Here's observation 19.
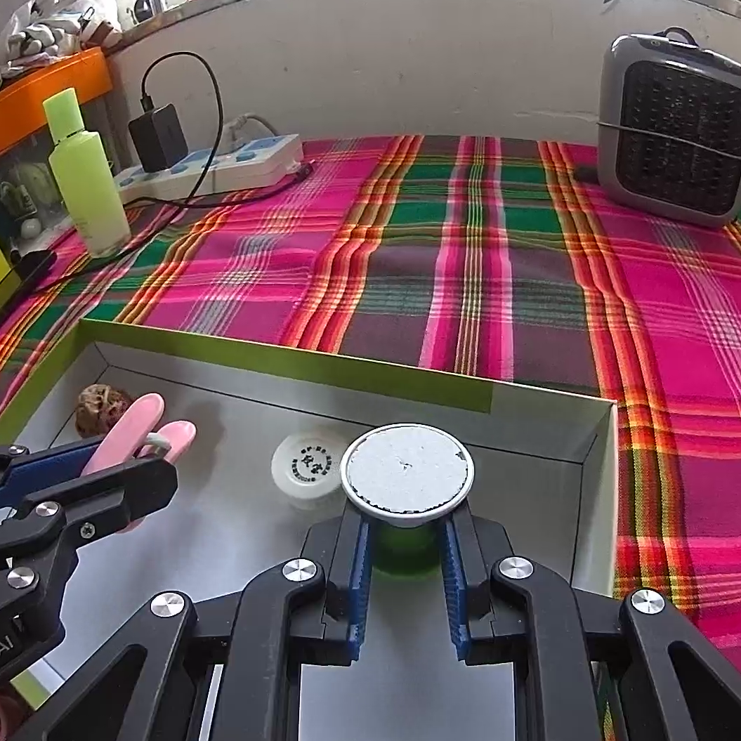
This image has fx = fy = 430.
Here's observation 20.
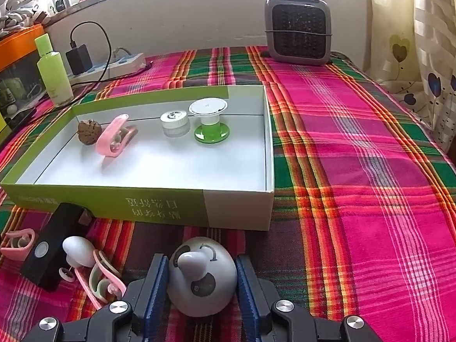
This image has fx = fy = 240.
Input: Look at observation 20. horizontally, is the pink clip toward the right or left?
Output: left
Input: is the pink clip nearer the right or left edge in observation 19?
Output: left
